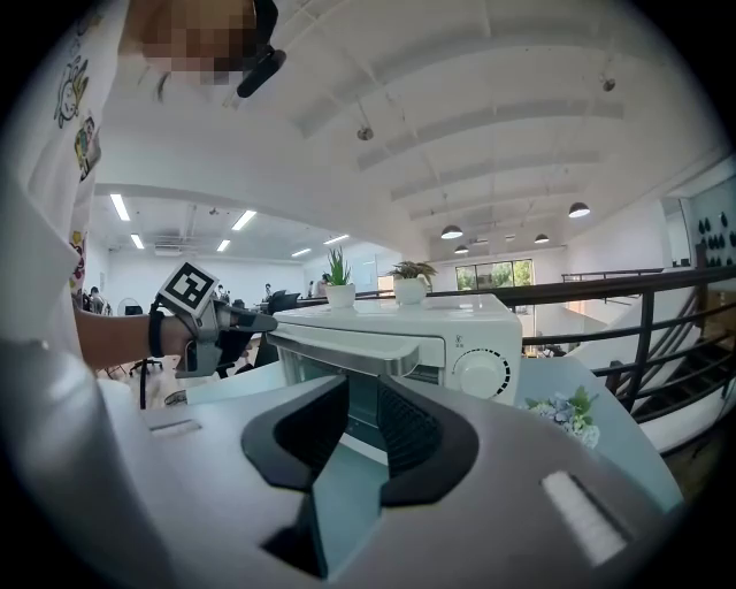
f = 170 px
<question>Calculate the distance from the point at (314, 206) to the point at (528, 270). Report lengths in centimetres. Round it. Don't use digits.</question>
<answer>Six hundred thirty centimetres.</answer>
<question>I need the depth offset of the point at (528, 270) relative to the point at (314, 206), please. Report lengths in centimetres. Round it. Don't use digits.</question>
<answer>One hundred eighty-three centimetres.</answer>
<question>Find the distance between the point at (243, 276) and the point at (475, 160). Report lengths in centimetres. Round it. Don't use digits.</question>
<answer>Six hundred sixty-seven centimetres.</answer>
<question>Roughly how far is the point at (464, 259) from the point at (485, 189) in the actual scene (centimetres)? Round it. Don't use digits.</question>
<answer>Two hundred forty-one centimetres.</answer>
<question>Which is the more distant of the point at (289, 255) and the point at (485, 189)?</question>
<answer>The point at (289, 255).</answer>
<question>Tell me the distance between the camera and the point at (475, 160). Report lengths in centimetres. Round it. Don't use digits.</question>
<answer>Two hundred sixty-eight centimetres.</answer>
